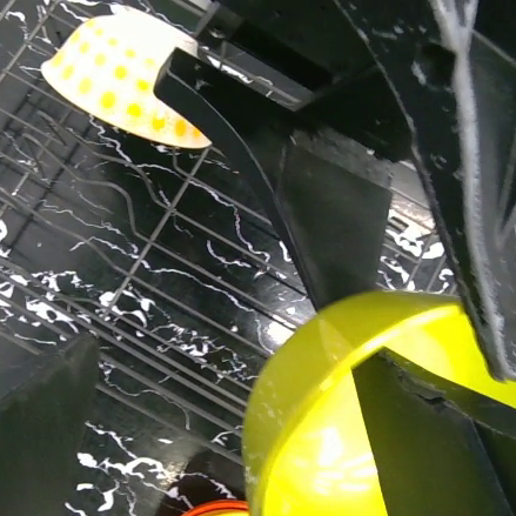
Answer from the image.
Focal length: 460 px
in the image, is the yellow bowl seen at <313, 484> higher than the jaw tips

No

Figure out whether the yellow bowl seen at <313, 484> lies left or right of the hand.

Right

